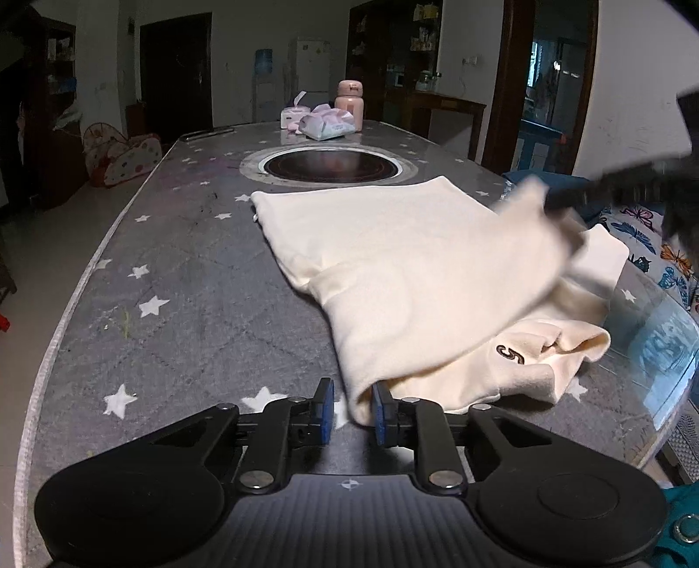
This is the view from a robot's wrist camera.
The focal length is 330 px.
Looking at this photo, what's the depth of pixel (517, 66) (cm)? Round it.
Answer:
175 cm
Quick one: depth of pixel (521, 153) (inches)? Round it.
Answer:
102 in
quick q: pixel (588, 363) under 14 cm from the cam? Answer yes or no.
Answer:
no
